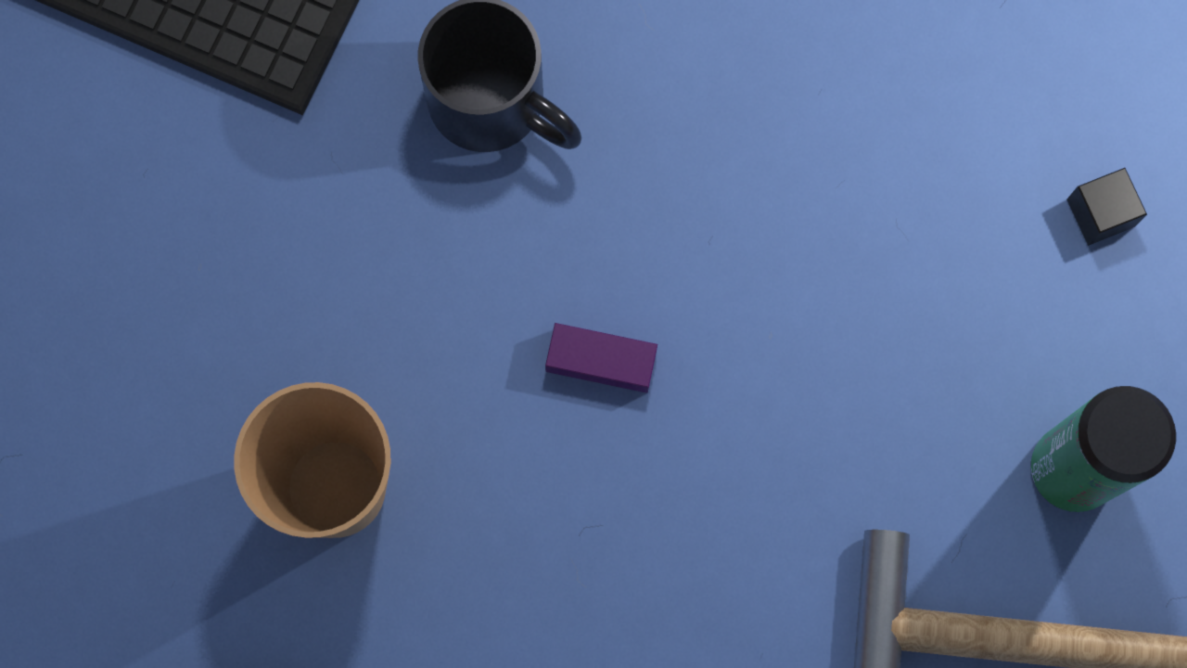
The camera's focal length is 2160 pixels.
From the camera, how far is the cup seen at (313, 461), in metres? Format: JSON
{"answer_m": 1.29}
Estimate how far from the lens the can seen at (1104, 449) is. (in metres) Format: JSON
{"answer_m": 1.16}
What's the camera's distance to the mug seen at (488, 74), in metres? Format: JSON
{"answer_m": 1.34}
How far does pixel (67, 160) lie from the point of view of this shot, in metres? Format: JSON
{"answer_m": 1.33}
